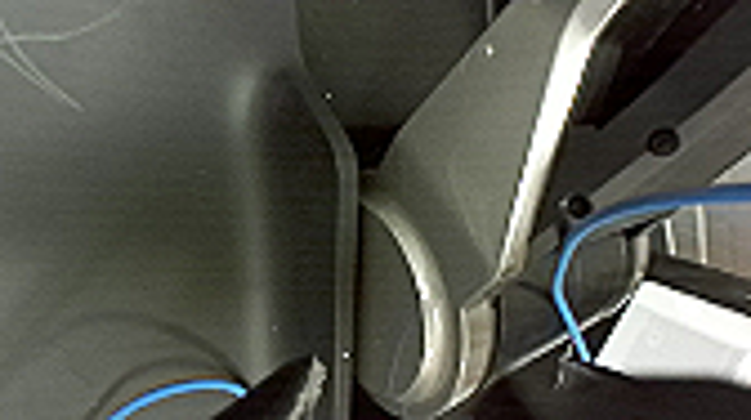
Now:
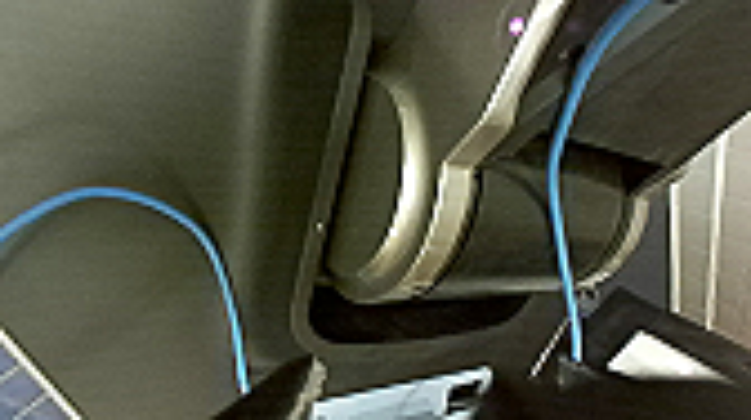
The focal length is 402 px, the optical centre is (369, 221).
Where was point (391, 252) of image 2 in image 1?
[427, 384]
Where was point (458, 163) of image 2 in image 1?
[475, 304]
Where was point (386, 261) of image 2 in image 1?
[425, 390]
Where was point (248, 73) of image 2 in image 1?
[240, 224]
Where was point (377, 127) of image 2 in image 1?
[384, 262]
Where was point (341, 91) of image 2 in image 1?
[341, 233]
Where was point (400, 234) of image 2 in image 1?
[432, 371]
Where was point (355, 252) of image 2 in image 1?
[388, 378]
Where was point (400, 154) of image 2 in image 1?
[416, 296]
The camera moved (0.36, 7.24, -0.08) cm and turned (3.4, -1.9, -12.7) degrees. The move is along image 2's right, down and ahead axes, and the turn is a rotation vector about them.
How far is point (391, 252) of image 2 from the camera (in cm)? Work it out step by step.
Match in image 1: (427, 384)
Lens distortion: small
Corrected for the turn = (427, 384) rotated by (-3.4, 1.9, 12.7) degrees = (401, 424)
Parallax in y = 424 − 252 = 172 px
Pixels from centre = 424 − 221 = 203 px
Depth = (focal length × move down − pixels from centre × move ahead) / parallax = (402 × 7.24 − 203 × (-0.08)) / 172 = (2910.48 − (-16.24)) / 172 = 2926.72 / 172 = 17.0 cm
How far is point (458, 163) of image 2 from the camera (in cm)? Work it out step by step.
Match in image 1: (475, 304)
Lens distortion: small
Corrected for the turn = (475, 304) rotated by (-3.4, 1.9, 12.7) degrees = (467, 353)
Parallax in y = 353 − 163 = 190 px
Pixels from centre = 353 − 221 = 132 px
Depth = (focal length × move down − pixels from centre × move ahead) / parallax = (402 × 7.24 − 132 × (-0.08)) / 190 = (2910.48 − (-10.56)) / 190 = 2921.04 / 190 = 15.4 cm
